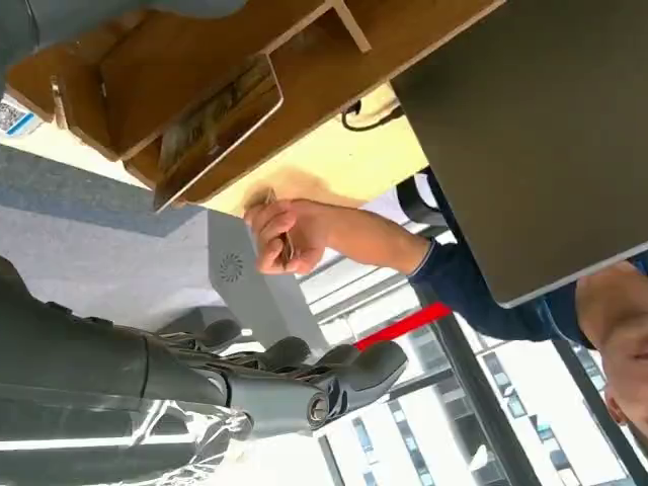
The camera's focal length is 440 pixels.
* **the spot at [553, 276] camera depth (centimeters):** 21
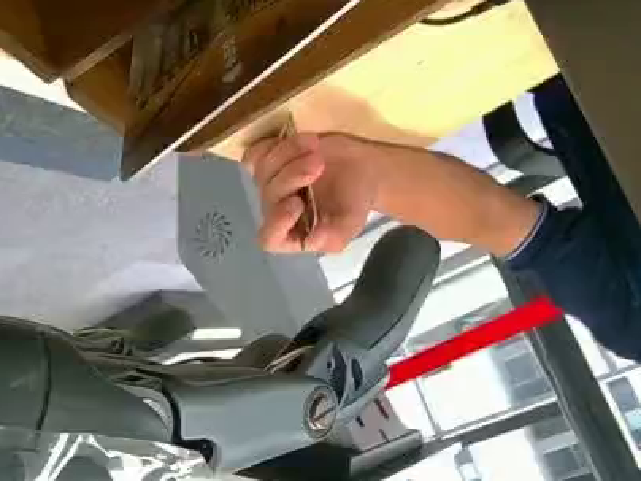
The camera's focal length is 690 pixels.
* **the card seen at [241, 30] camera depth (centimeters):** 12
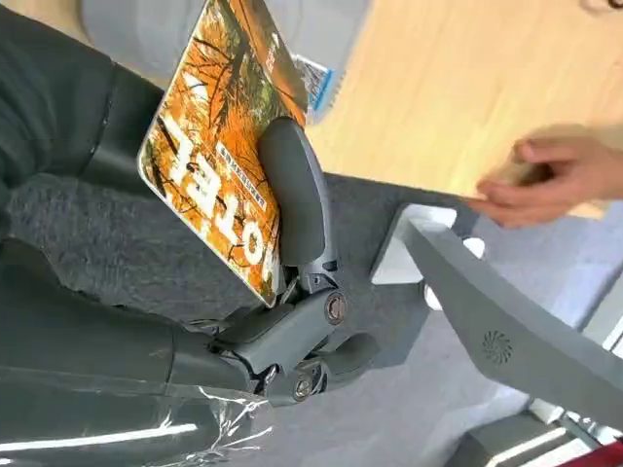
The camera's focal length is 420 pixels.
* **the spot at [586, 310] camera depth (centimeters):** 290
